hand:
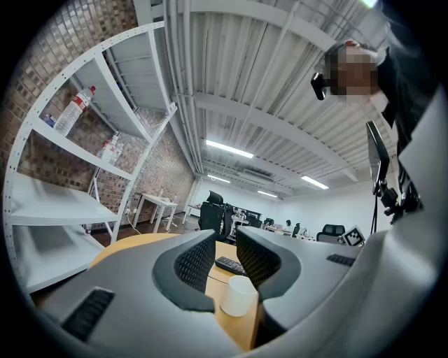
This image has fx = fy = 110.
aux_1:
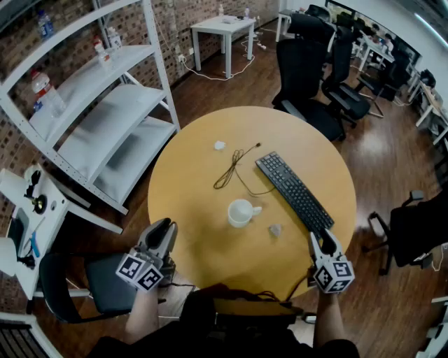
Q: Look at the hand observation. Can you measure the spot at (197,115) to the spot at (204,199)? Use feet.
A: 10.5
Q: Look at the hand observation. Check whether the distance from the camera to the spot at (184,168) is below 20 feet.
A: yep
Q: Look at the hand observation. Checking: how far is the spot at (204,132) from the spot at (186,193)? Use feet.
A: 9.8
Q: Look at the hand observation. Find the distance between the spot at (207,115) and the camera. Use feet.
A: 7.3
